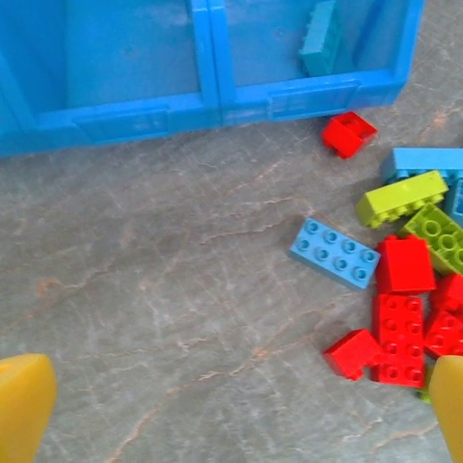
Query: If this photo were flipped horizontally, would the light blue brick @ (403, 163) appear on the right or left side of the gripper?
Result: left
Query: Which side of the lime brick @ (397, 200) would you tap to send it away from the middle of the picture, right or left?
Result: left
